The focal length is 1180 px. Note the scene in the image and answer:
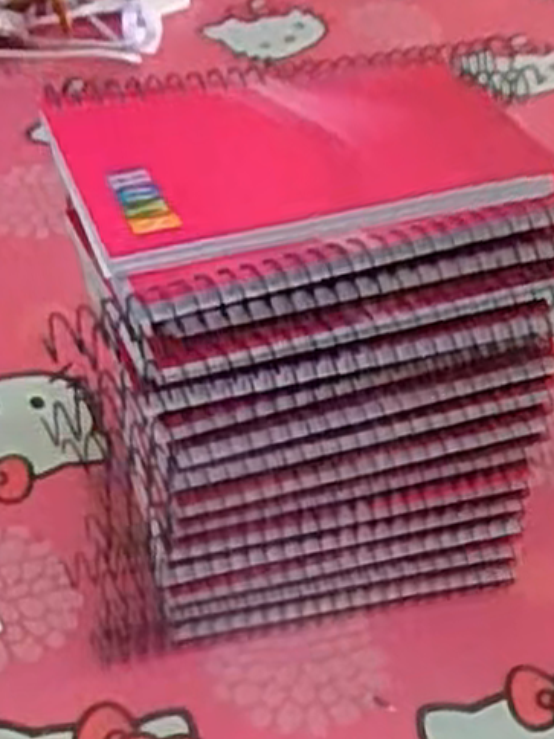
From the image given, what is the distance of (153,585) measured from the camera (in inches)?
15.38

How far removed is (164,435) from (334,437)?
2.25 inches

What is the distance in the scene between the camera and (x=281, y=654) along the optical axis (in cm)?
41.5

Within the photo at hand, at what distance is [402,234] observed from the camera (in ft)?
1.088

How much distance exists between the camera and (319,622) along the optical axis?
0.425 meters

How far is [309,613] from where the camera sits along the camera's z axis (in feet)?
1.385

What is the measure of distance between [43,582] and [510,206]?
22.1 cm

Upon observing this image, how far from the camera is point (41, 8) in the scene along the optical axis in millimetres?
752

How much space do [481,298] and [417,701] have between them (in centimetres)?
14.4

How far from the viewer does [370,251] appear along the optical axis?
0.329m

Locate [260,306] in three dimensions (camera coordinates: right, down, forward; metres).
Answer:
(-0.004, -0.017, 0.327)

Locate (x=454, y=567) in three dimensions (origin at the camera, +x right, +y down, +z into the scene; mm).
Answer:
(65, 72, 427)

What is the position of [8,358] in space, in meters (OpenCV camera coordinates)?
(-0.117, -0.004, 0.533)

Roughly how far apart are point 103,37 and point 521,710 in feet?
1.757

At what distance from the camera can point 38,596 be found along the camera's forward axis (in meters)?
0.437

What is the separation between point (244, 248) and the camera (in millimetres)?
324
